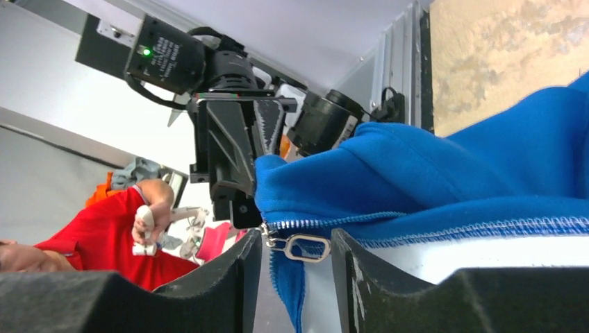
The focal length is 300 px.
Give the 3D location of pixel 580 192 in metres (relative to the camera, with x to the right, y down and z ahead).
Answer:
(0.188, 0.025, 0.188)

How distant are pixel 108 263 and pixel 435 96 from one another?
94.6 centimetres

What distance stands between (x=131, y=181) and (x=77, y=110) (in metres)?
0.656

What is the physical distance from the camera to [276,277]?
15.2cm

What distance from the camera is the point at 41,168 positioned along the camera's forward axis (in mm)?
2217

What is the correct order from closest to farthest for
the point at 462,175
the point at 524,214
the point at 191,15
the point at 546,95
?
the point at 524,214 → the point at 462,175 → the point at 546,95 → the point at 191,15

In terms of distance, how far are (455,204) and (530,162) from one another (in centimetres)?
8.5

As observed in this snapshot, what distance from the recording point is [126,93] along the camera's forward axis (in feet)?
8.202

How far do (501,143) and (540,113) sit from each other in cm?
3.0

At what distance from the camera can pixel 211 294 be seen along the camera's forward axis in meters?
0.064

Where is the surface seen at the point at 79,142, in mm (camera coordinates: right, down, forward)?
(-1642, -99, 2324)

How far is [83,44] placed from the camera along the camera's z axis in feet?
3.388

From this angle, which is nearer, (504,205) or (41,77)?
(504,205)

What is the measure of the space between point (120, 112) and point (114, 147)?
293 mm

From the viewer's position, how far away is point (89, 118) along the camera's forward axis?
7.656ft

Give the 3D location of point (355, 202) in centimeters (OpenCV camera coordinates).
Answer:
(3.7, 2.7, 17.3)

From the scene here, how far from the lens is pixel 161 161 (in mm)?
2512

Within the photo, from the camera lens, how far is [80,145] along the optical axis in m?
2.322

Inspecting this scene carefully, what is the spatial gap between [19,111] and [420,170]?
9.342 feet

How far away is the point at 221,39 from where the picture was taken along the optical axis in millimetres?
337

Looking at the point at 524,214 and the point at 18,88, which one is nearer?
the point at 524,214

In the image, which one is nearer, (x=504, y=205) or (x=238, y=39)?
(x=504, y=205)

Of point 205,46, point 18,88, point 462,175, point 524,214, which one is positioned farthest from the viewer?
point 18,88
